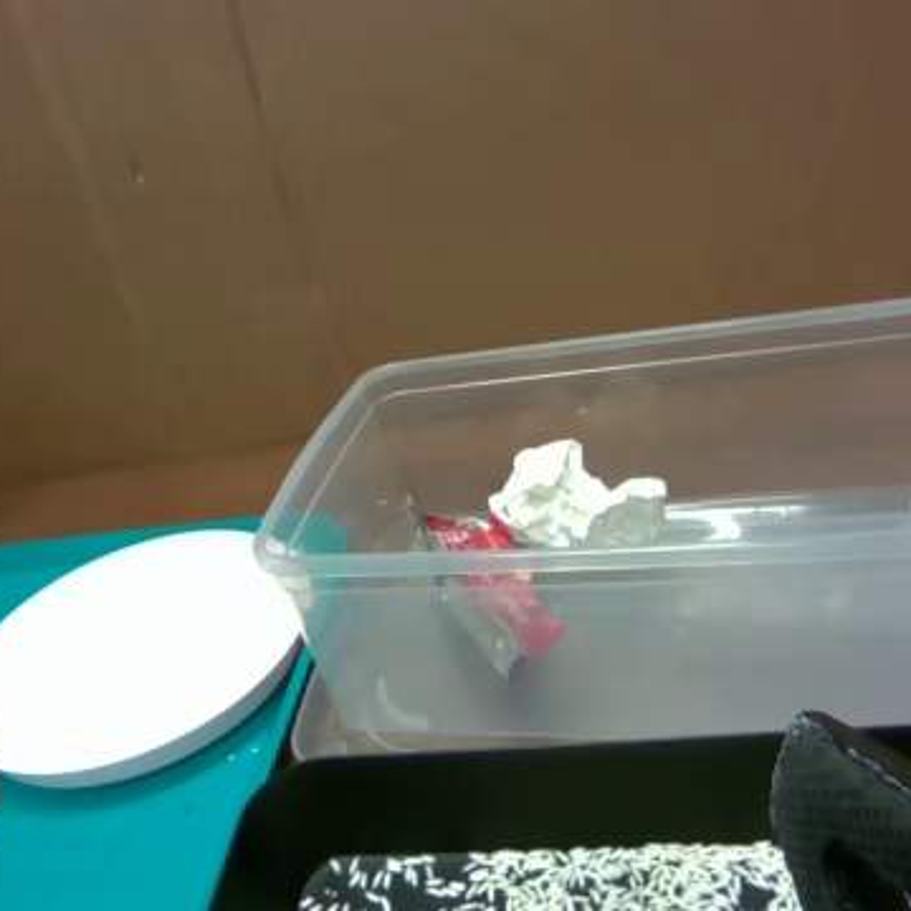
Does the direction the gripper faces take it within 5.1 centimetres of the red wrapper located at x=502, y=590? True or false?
False.
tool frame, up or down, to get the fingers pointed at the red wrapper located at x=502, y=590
Down.
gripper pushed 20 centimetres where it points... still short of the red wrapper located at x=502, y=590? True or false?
False.
